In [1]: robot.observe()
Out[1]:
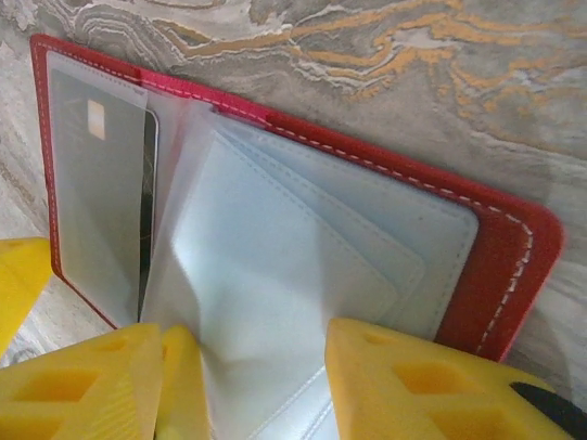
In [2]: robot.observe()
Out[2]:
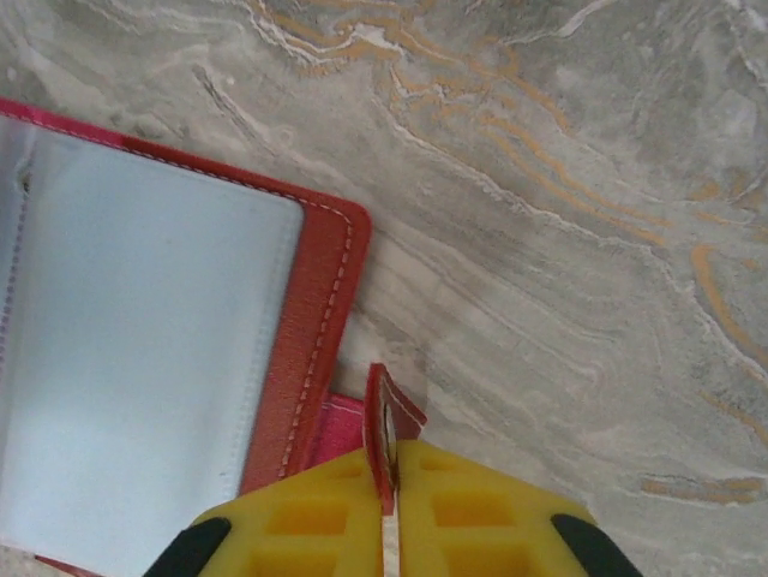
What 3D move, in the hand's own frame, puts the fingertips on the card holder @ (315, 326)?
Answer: left by 16 mm; up by 21 mm; forward by 19 mm
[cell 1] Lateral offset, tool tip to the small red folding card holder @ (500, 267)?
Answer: right by 44 mm
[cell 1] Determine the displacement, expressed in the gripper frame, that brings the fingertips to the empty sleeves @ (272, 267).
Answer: right by 7 mm; up by 9 mm; forward by 14 mm
